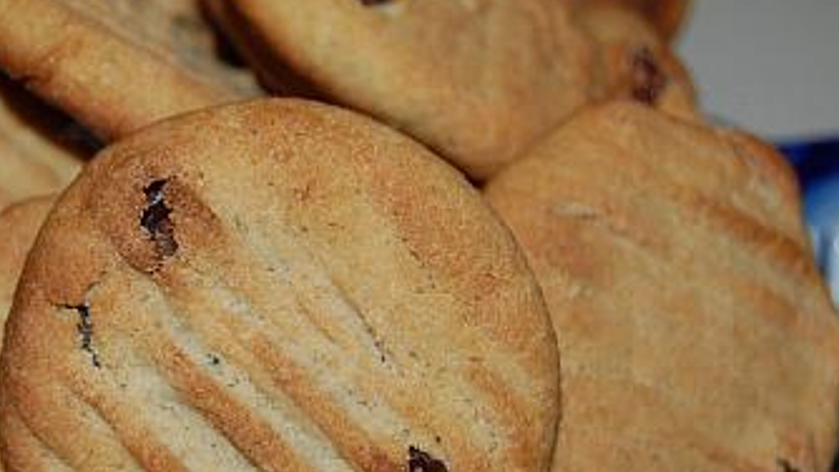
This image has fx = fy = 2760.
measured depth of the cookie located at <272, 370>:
12.3 inches.
